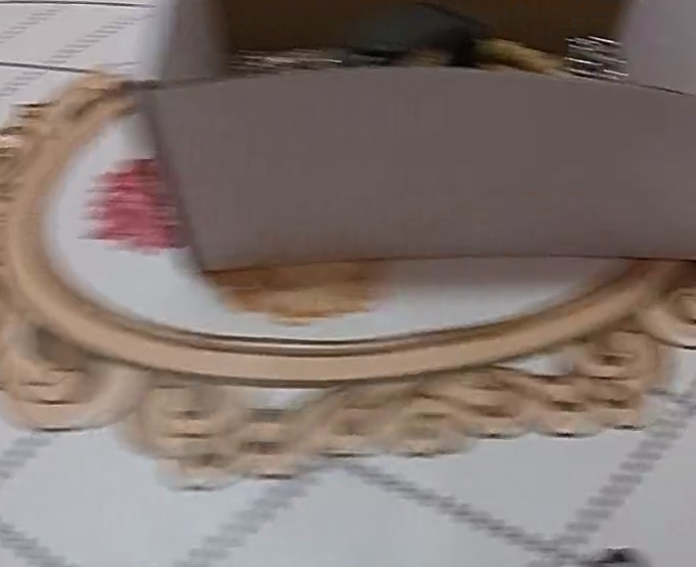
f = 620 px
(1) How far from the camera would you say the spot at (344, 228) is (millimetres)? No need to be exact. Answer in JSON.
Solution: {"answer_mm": 172}
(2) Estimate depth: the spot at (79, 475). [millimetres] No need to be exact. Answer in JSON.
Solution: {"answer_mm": 147}
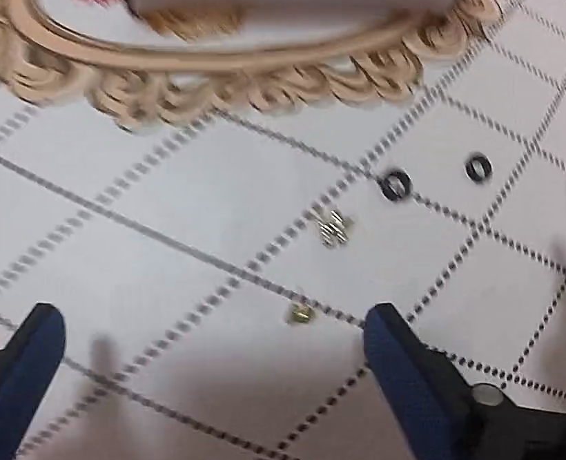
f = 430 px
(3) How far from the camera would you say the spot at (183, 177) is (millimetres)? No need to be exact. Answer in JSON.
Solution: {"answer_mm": 159}
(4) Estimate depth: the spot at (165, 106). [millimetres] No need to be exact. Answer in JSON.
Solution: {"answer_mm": 165}
